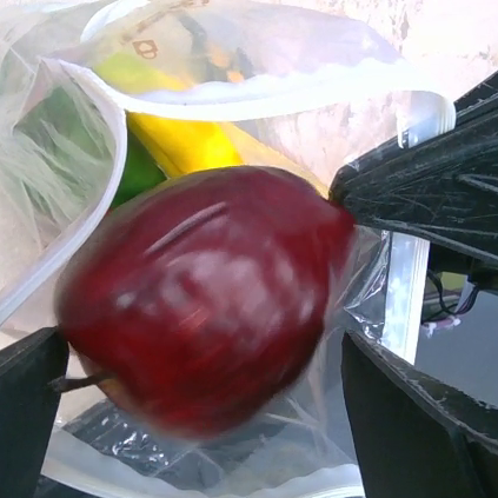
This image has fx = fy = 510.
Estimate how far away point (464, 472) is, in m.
0.073
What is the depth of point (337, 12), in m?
0.446
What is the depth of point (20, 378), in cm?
11.3
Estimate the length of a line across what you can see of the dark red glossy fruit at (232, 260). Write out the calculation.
True span ≈ 7.9 cm
Edges: (115, 401), (301, 179)
Apparent span = √((301 - 115)² + (401 - 179)²) = 290 px
